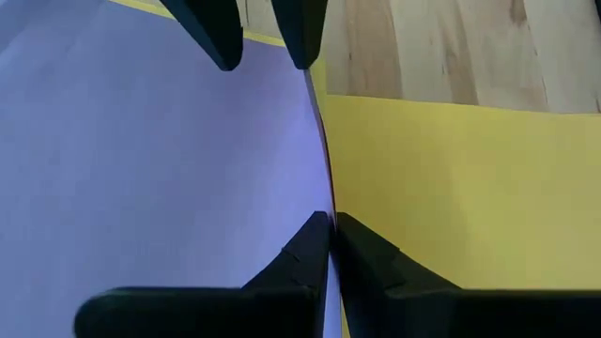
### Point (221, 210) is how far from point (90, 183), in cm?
5.7 centimeters

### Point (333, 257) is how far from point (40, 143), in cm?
13.3 centimeters

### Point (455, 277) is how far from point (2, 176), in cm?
21.0 centimeters

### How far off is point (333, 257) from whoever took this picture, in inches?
3.6 inches

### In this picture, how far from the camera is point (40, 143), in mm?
129 millimeters

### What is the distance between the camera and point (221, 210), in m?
0.135 meters

